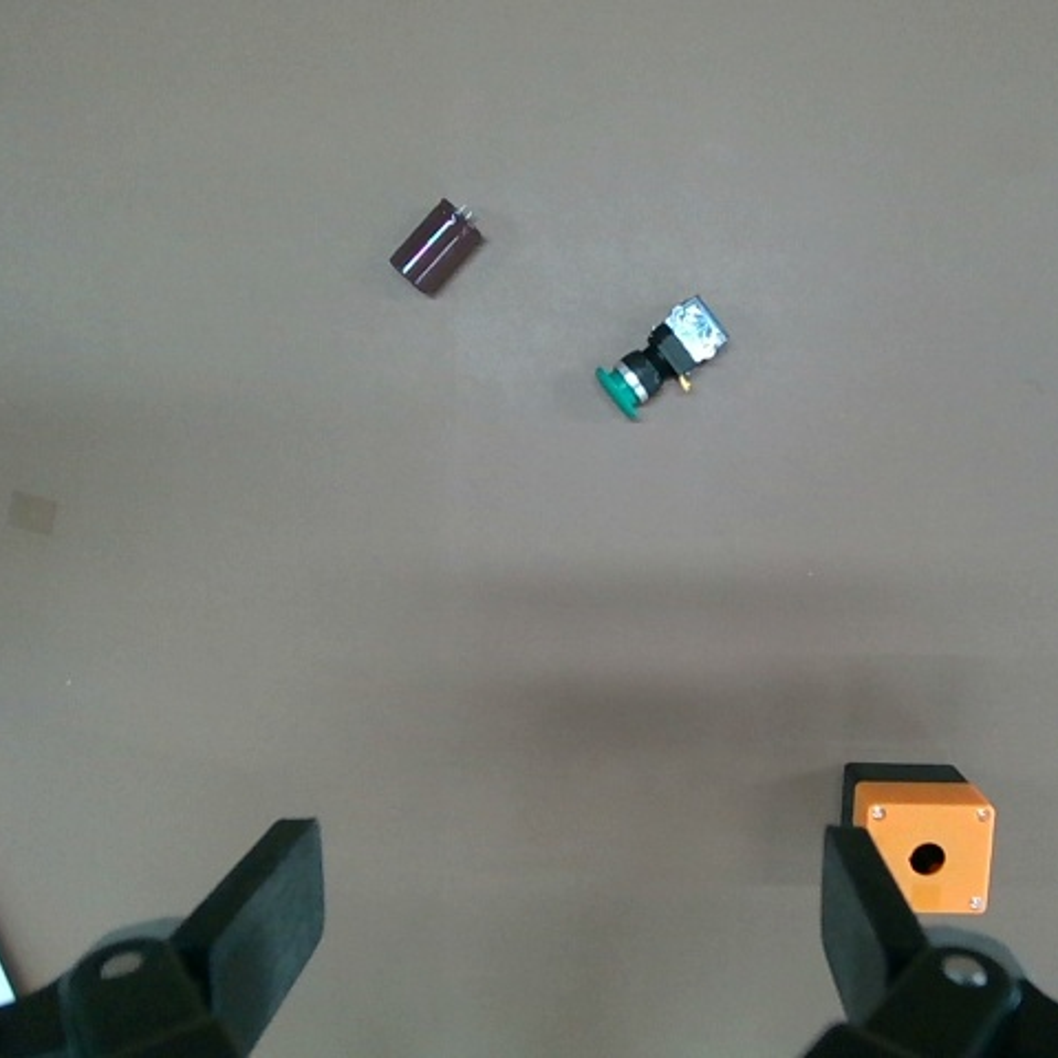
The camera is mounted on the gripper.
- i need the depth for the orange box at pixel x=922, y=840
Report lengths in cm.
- 52.2 cm
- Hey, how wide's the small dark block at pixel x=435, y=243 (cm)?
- 3.3 cm
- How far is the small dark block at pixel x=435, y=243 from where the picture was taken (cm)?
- 50.8 cm
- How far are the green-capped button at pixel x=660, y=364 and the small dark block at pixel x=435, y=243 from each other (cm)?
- 15.2 cm
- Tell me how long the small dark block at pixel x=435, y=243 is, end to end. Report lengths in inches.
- 2.1 in
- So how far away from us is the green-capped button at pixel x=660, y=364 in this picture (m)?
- 0.521 m
